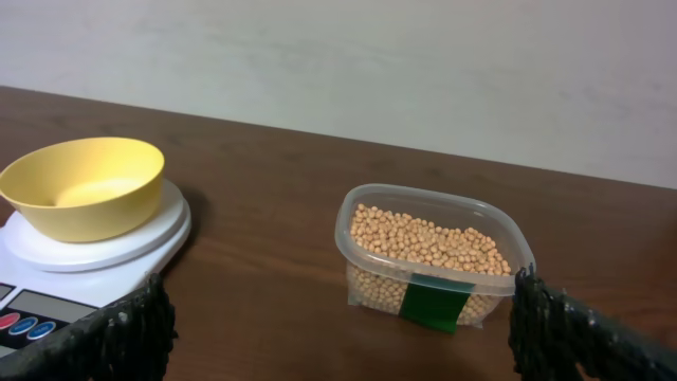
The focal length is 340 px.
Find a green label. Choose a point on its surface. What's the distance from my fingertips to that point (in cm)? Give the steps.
Where the fingertips would meet: pixel (334, 314), depth ≈ 9.5 cm
Green label: pixel (434, 305), depth ≈ 26.4 cm
Ahead = object depth - fingertip depth = 26.4 - 9.5 = 16.9 cm
Right of the fingertips ≈ 7.6 cm
Down from the fingertips ≈ 5.5 cm
Straight-line distance = sqrt(ahead^2 + right^2 + down^2) = sqrt(16.9^2 + 7.6^2 + 5.5^2) = 19.3 cm
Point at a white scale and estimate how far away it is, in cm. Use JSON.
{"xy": [61, 278], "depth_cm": 25.8}
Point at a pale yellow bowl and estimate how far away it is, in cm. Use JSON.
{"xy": [80, 185], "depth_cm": 31.5}
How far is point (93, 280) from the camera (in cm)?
26.1
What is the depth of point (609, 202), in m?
0.486
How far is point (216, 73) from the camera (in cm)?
58.0
